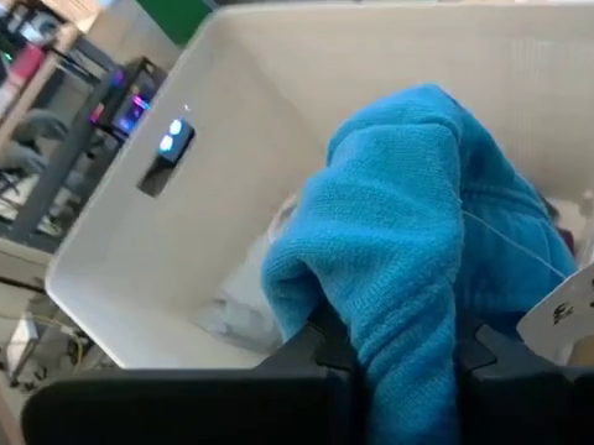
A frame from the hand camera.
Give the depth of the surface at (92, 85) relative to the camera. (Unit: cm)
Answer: Its depth is about 310.8 centimeters.
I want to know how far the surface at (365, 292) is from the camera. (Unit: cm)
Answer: It's 7.1 centimeters away.
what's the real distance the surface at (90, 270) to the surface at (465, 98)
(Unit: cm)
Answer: Straight line: 35.5 centimeters.
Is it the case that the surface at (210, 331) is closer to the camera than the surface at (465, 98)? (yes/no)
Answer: no
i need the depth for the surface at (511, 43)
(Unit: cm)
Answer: Depth: 24.7 centimeters.
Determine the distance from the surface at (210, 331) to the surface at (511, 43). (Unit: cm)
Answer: I get 36.9 centimeters.
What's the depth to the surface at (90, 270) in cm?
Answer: Depth: 37.9 centimeters.
